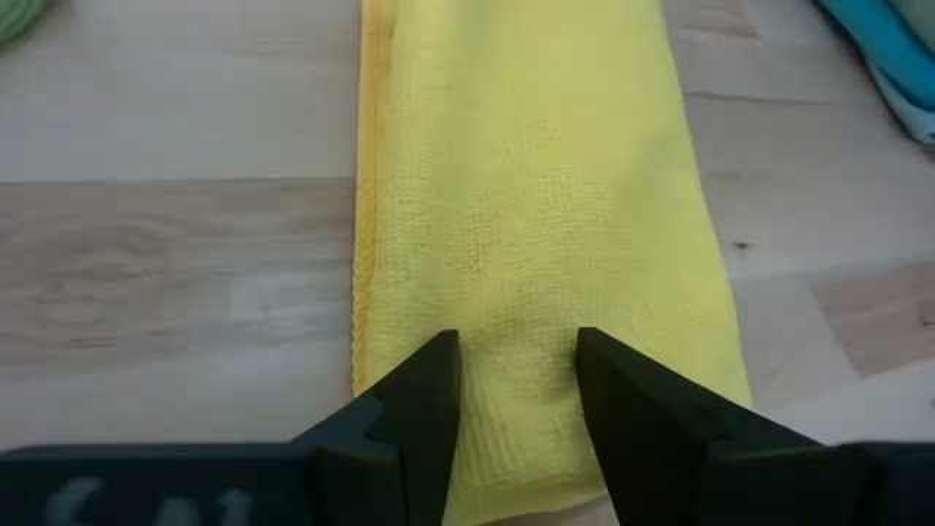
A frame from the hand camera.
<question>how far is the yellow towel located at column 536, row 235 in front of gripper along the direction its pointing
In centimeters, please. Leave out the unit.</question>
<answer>2.0</answer>
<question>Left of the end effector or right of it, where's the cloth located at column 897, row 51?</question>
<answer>right</answer>
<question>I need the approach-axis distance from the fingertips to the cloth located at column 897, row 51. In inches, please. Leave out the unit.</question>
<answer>7.6</answer>
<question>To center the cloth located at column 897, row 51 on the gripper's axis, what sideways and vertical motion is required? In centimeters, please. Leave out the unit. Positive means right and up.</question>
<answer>[22.8, 8.0]</answer>
